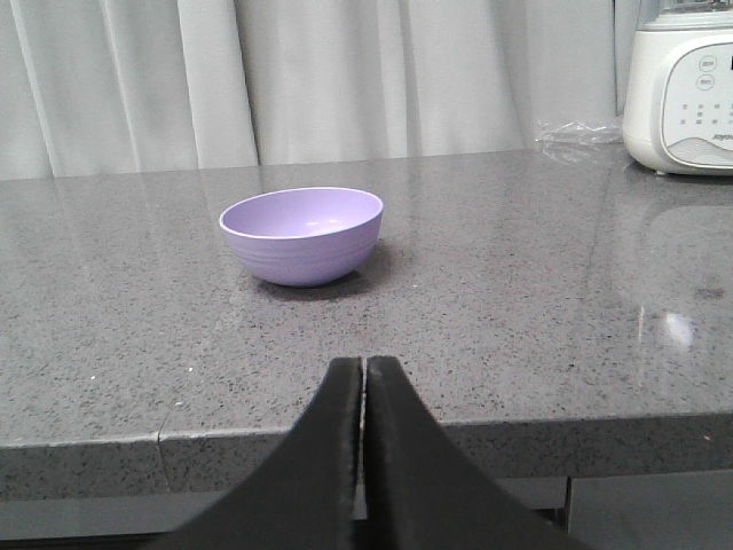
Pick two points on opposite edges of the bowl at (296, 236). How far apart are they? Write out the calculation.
Actual size: about 11.4 cm
Opposite edges: (226, 236), (377, 236)
Size in the image = 377 - 226 = 151 px
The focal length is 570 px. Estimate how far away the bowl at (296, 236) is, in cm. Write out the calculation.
Depth = focal length * actual size / size in the image = 570 * 11.4 / 151 = 43.0 cm
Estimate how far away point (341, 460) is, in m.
0.079
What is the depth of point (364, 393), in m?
0.105
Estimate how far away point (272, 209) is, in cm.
51.1
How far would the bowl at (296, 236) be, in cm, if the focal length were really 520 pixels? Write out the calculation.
Depth = focal length * actual size / size in the image = 520 * 11.4 / 151 = 39.3 cm
